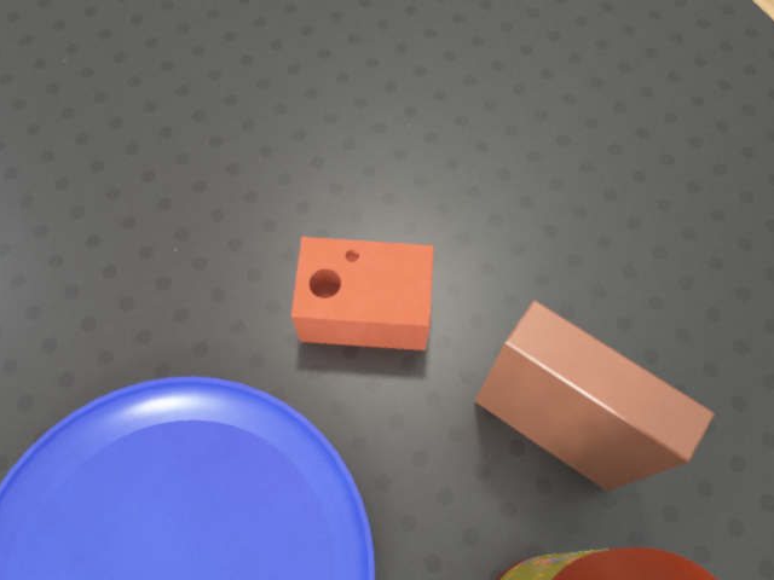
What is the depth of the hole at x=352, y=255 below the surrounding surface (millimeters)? 4 millimeters
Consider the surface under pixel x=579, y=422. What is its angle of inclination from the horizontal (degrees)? 90 degrees
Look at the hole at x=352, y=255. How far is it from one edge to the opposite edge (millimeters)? 7 millimeters
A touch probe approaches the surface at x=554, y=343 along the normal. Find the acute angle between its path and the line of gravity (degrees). 0 degrees
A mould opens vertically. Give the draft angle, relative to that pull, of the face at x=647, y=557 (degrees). 28 degrees
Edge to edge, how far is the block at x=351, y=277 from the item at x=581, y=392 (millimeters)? 36 millimeters
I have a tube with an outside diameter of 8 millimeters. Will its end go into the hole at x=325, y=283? Yes
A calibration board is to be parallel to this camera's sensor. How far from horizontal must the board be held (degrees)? 22 degrees
